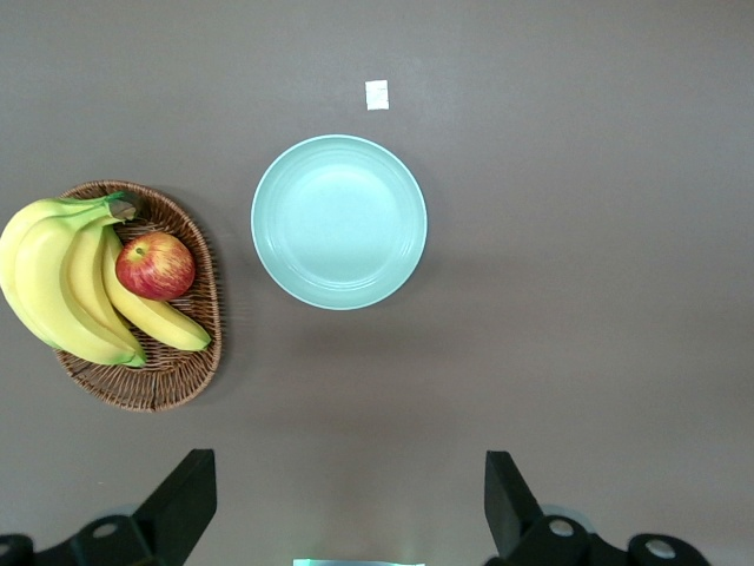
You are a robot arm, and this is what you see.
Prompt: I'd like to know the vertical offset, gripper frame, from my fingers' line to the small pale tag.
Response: 244 millimeters up

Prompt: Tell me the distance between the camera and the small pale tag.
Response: Approximately 501 millimeters

